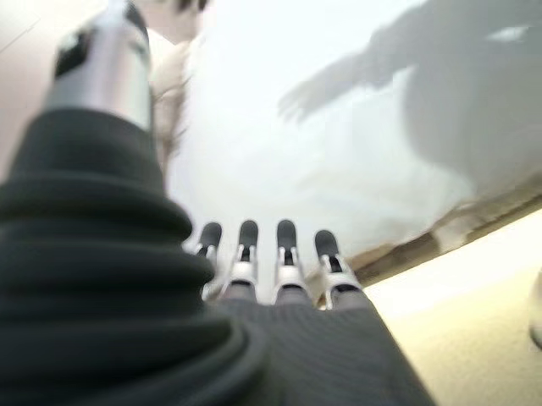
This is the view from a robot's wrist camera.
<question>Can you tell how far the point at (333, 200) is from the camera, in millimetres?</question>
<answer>About 382 mm from the camera.</answer>
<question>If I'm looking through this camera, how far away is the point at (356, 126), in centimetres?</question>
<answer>Depth: 35.3 cm.</answer>
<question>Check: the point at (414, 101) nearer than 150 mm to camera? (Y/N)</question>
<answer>N</answer>
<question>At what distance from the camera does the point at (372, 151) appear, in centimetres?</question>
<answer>Estimated at 34.7 cm.</answer>
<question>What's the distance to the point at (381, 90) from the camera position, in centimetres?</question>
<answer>Depth: 33.0 cm.</answer>
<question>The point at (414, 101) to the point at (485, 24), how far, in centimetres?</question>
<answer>9.9 cm</answer>
